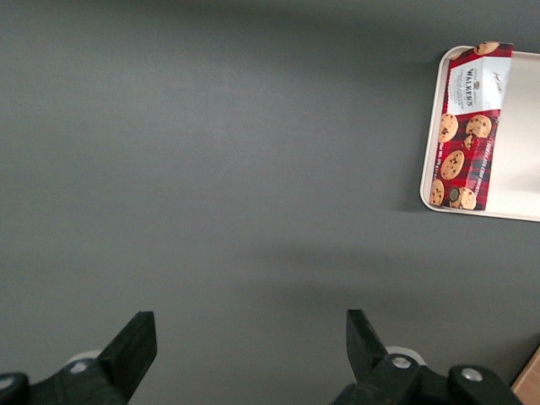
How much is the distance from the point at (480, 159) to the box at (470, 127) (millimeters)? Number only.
53
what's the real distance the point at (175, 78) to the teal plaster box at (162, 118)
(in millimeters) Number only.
Can't see any teal plaster box
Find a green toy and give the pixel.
Not found
